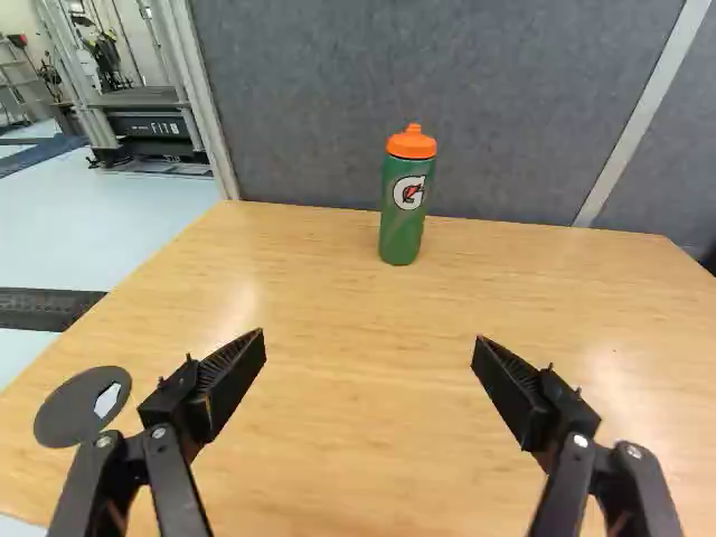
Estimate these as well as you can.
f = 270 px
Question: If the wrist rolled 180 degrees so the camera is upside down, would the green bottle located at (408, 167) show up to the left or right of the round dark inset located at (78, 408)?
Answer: left

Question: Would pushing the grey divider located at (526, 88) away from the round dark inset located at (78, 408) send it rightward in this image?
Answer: yes

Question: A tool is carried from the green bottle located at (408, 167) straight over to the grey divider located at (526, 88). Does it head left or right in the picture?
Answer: right

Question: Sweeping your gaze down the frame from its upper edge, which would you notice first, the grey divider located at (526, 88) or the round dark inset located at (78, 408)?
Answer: the grey divider

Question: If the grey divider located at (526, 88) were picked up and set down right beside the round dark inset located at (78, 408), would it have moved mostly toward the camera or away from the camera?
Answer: toward the camera

